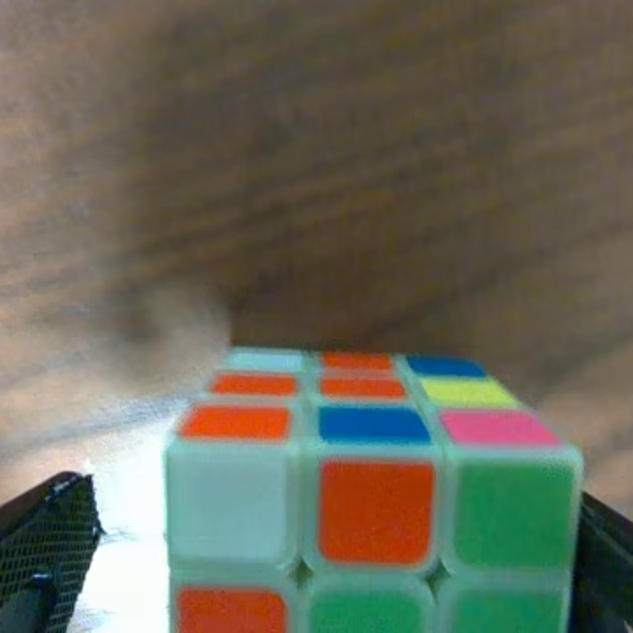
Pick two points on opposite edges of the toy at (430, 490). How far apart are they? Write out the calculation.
Physical span ≈ 5.4 cm
Edge pixels: (167, 490), (579, 490)
Apparent span = 579 − 167 = 412 px
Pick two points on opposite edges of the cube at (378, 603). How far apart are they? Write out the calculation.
Physical span ≈ 1.7 cm
Edge pixels: (303, 603), (433, 603)
Apparent span = 433 − 303 = 130 px
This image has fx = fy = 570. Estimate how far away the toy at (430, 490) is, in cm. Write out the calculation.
Depth = focal length × physical span ÷ apparent span = 570 × 5.4 ÷ 412 = 7.5 cm
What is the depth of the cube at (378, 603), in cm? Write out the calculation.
Depth = focal length × physical span ÷ apparent span = 570 × 1.7 ÷ 130 = 7.5 cm
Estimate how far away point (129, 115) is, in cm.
12.4
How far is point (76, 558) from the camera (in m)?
0.09
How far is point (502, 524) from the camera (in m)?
0.07
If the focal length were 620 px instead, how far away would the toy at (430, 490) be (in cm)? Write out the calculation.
Depth = focal length × physical span ÷ apparent span = 620 × 5.4 ÷ 412 = 8.1 cm
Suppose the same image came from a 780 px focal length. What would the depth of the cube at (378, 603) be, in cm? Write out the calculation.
Depth = focal length × physical span ÷ apparent span = 780 × 1.7 ÷ 130 = 10.2 cm
